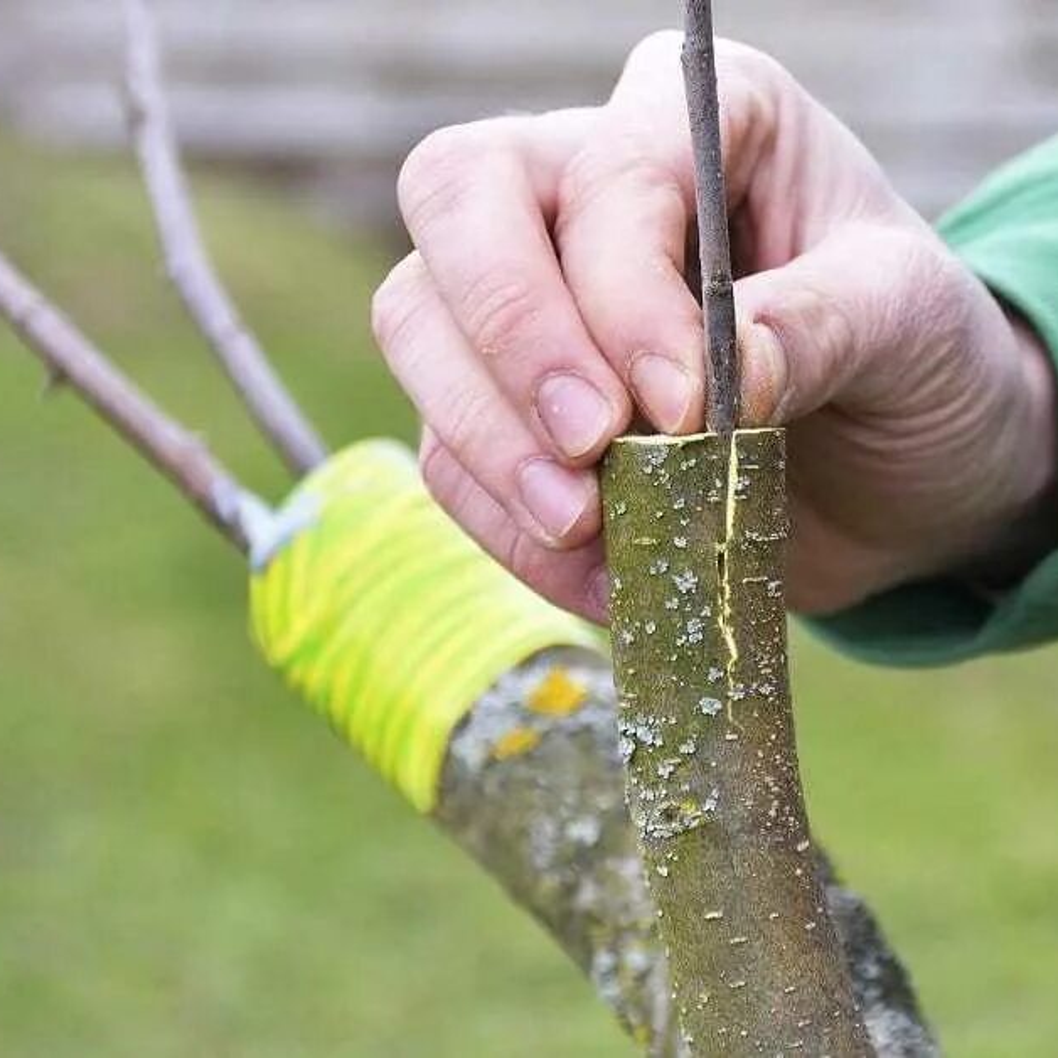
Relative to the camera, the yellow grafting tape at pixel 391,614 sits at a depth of 60 centimetres.
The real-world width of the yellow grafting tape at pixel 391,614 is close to 4 centimetres.
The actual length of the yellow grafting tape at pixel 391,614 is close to 7 centimetres.
